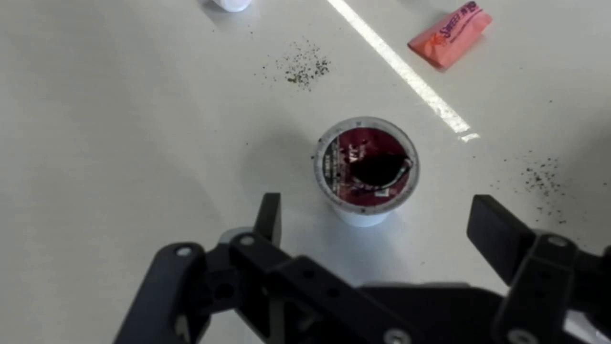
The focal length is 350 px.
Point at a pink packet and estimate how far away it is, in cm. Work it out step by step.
Location: (442, 43)
Edges: (441, 20), (465, 51)
Span in pixels = √((465 - 441)² + (51 - 20)²) = 39 px
Real span ≈ 2.7 cm
Depth = focal length × real span / span in pixels = 350 × 2.7 / 39 = 24.2 cm
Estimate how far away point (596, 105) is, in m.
0.211
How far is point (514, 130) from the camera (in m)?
0.211
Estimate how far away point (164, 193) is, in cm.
21.7
